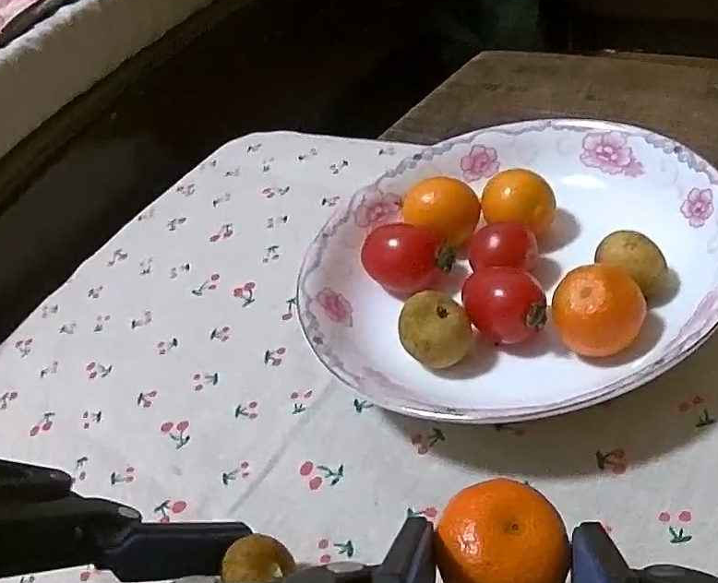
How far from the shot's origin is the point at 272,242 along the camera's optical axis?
390mm

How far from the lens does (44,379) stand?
1.192 ft

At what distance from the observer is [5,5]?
454 mm

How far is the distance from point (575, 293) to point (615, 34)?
2.976 ft

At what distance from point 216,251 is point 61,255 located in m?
0.157

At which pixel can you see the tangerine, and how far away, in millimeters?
(503, 546), 131 millimeters

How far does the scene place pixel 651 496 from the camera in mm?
203

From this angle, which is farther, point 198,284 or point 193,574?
point 198,284

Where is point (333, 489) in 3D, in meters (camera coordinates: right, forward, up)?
(-0.011, 0.251, -0.073)

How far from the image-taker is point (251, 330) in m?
0.337

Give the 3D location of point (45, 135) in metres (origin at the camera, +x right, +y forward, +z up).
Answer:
(-0.235, 0.464, 0.119)

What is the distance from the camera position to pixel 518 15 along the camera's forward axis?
976 mm

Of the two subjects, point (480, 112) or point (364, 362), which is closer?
point (364, 362)

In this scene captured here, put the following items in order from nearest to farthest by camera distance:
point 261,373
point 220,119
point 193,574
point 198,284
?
point 193,574, point 261,373, point 198,284, point 220,119

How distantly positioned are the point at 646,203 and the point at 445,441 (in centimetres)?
14.4

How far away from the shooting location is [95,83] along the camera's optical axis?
1.619 feet

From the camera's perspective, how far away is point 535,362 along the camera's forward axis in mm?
254

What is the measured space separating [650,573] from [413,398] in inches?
5.95
